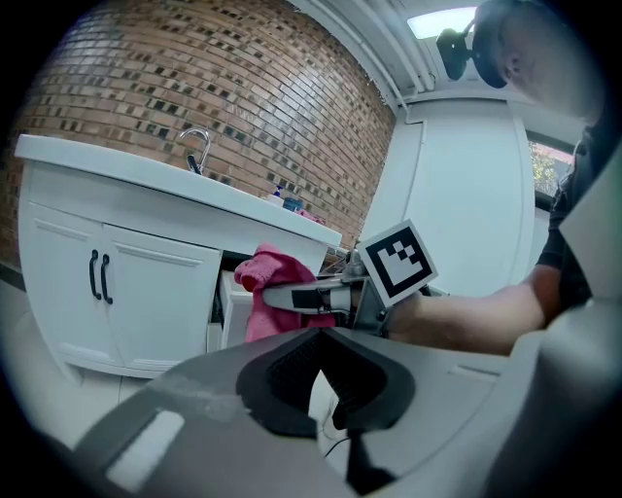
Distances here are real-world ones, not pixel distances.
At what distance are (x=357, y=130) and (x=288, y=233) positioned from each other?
47.18 inches

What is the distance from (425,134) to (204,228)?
192.7cm

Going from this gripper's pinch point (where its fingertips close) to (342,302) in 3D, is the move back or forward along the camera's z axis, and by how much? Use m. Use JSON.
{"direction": "forward", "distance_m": 0.034}

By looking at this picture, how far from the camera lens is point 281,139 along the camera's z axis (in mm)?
715

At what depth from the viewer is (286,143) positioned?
74.0 centimetres

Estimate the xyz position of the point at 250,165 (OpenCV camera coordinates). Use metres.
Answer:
(-0.335, -0.449, 0.677)

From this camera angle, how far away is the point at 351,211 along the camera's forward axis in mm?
1228

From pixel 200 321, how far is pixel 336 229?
1.06 m

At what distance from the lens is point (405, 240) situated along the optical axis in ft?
0.41

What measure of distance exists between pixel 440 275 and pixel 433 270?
3.691 feet

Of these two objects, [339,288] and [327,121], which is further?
[327,121]

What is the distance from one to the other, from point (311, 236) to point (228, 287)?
0.26m

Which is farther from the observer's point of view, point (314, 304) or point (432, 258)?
point (432, 258)

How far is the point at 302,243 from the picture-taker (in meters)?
0.46

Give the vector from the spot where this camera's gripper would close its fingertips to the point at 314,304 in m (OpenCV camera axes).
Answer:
(-0.007, 0.003, 0.038)

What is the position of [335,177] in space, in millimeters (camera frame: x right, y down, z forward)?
(164, -547, 1022)

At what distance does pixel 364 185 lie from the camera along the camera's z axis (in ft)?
4.05

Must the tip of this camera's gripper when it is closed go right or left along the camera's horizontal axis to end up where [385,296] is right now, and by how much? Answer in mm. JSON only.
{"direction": "right", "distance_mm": 55}

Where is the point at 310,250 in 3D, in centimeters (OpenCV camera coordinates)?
(-1.1, -0.1, 48.8)

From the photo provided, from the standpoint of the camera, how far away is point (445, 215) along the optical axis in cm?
89.9

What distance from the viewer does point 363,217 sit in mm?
1355

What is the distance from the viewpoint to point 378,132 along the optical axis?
1.15 metres

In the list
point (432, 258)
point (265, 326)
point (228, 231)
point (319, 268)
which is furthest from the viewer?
point (432, 258)

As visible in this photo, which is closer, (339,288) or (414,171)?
(339,288)

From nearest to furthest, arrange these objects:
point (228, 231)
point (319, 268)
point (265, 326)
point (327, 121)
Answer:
1. point (265, 326)
2. point (228, 231)
3. point (319, 268)
4. point (327, 121)

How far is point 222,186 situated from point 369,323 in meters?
0.34

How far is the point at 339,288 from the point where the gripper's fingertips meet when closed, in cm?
4.2
